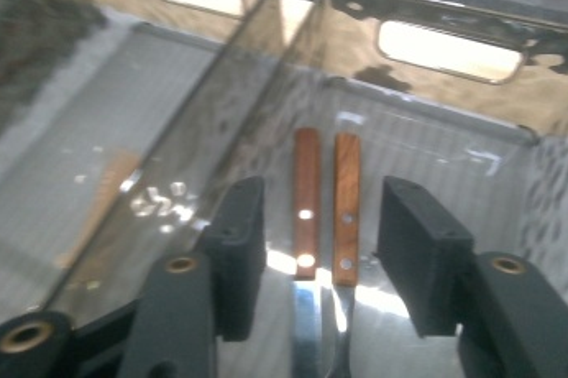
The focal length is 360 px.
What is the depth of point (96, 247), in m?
0.147
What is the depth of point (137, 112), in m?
0.271
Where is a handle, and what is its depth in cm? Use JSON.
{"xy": [347, 148], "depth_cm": 23.0}
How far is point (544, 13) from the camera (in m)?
1.202
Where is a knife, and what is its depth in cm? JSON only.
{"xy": [306, 171], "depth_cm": 22.0}
